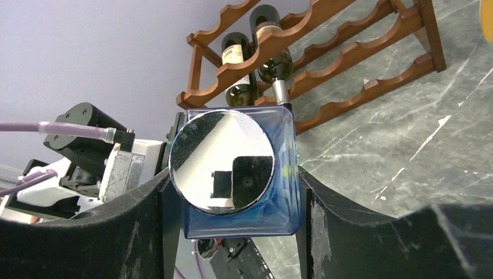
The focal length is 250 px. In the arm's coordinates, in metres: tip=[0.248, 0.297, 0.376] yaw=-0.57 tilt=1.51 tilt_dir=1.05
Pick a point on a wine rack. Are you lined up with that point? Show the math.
Wine rack: at (416, 20)
Going straight down, the gripper lands at: (399, 260)
Offset right in the image ≈ 0.154 m
Offset up in the image ≈ 0.296 m
Image right, in the arm's axes = (cos(yaw), sin(yaw)) = (cos(-0.57), sin(-0.57)) = (0.842, -0.540)
Image up, in the arm's axes = (-sin(yaw), cos(yaw)) = (0.540, 0.842)
Move = offset right · image right + offset up · image up = 0.154 · (0.842, -0.540) + 0.296 · (0.540, 0.842) = (0.290, 0.166) m
New position = tip + move = (0.248, 0.297) + (0.290, 0.166) = (0.538, 0.463) m
Distance to move = √(0.290² + 0.166²) = 0.334 m
Lined up (within 0.02 m)? 0.334 ≥ 0.02, so no
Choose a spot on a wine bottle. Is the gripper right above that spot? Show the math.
Wine bottle: at (242, 92)
Going straight down, the gripper lands at: (399, 260)
Offset right in the image ≈ -0.172 m
Offset up in the image ≈ 0.328 m
Image right, in the arm's axes = (cos(yaw), sin(yaw)) = (cos(-0.57), sin(-0.57)) = (0.842, -0.540)
Image up, in the arm's axes = (-sin(yaw), cos(yaw)) = (0.540, 0.842)
Move = offset right · image right + offset up · image up = -0.172 · (0.842, -0.540) + 0.328 · (0.540, 0.842) = (0.032, 0.369) m
New position = tip + move = (0.248, 0.297) + (0.032, 0.369) = (0.280, 0.666) m
Distance to move = √(0.032² + 0.369²) = 0.370 m
Lined up (within 0.02 m)? 0.370 ≥ 0.02, so no
